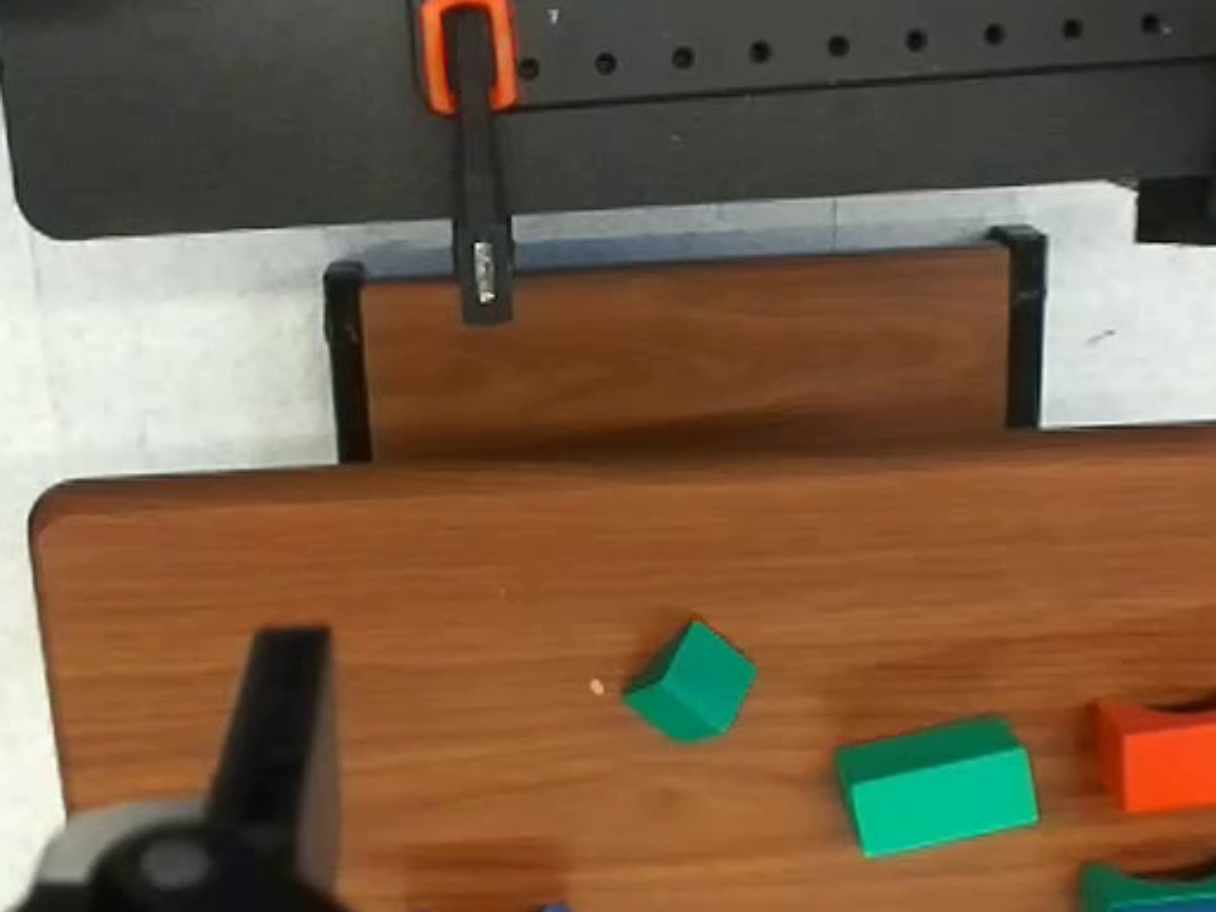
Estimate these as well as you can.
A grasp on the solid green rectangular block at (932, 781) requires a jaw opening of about 38 mm.
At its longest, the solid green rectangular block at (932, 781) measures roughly 62 mm.
